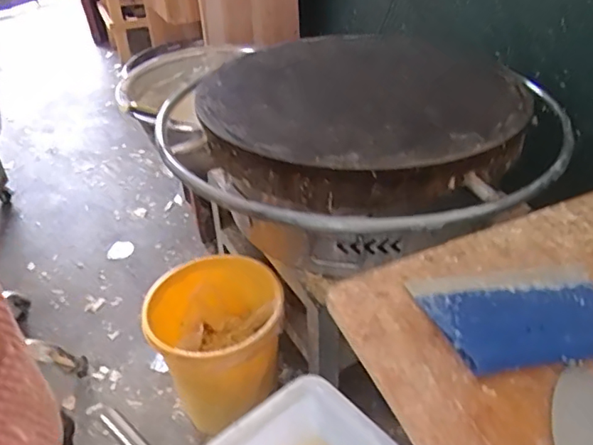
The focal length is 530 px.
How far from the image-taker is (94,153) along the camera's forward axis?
1948mm

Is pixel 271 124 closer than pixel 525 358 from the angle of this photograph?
No

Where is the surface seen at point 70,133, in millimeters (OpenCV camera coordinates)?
(-856, -342, 2073)

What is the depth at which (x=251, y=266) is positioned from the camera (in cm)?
105.5

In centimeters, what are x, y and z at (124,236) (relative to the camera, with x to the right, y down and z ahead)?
(-48.2, 3.6, 155.3)

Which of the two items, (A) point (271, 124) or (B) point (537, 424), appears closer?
(B) point (537, 424)

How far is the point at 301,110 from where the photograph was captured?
2.870 feet

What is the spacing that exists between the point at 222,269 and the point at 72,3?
212.3 centimetres

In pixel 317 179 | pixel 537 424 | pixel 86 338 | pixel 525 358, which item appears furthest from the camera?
pixel 86 338

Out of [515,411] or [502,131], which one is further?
[502,131]

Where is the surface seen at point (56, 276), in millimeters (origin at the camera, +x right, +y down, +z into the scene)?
(-611, 134, 1425)

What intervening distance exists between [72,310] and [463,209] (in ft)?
3.353

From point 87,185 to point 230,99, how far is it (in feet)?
3.428

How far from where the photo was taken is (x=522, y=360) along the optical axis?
0.468 meters

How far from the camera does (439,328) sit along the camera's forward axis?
0.501 m

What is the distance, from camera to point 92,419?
1103 mm

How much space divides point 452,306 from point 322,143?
13.22 inches

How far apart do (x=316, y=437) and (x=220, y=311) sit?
1.509 feet

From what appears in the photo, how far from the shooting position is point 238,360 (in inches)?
35.22

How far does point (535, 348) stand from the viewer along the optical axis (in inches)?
18.66

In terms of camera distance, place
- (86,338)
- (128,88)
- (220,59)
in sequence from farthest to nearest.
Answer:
(220,59), (128,88), (86,338)

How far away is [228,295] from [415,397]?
649 mm

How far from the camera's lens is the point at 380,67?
1.041 meters
